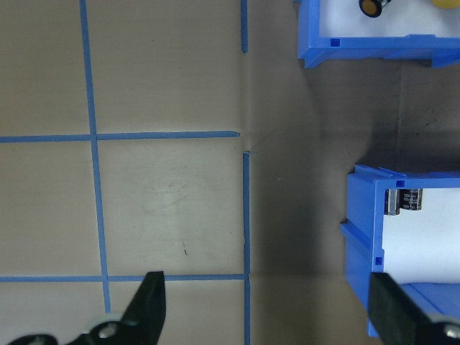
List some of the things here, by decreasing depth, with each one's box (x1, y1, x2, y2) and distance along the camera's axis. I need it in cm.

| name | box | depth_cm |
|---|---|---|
| blue plastic bin | [341, 165, 460, 319] | 46.7 |
| blue plastic bin | [298, 0, 460, 68] | 36.8 |

